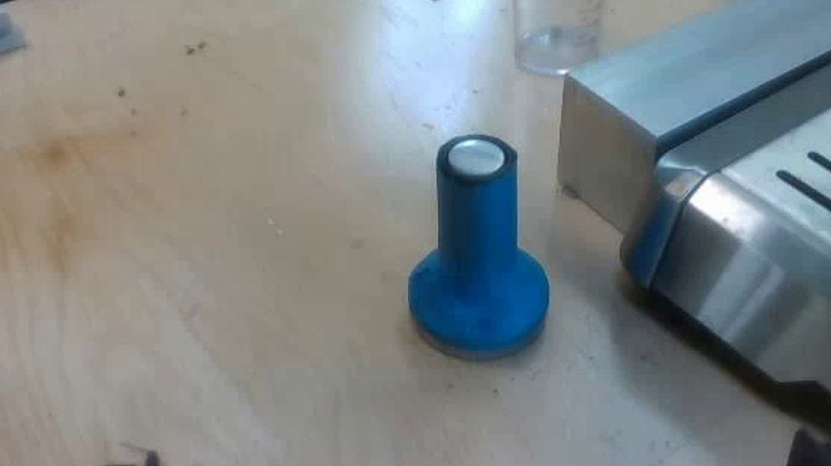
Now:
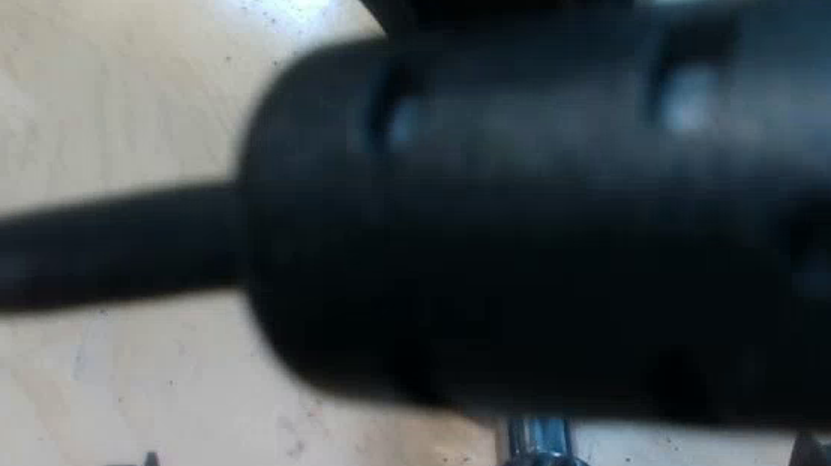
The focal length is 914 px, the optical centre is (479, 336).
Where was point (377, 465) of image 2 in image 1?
out of view
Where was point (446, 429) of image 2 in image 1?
out of view
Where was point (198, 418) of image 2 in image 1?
out of view
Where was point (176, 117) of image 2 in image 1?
[411, 454]
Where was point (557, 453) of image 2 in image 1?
out of view
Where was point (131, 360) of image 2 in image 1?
out of view
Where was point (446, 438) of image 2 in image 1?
out of view
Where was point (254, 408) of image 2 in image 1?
out of view
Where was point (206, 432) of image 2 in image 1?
out of view
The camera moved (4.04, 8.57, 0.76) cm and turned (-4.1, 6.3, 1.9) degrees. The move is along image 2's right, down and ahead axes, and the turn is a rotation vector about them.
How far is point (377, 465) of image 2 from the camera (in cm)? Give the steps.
In image 1: out of view, so can't triangulate
Depth ≈ 21.2 cm
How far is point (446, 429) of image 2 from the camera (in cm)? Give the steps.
In image 1: out of view, so can't triangulate
Depth ≈ 21.9 cm
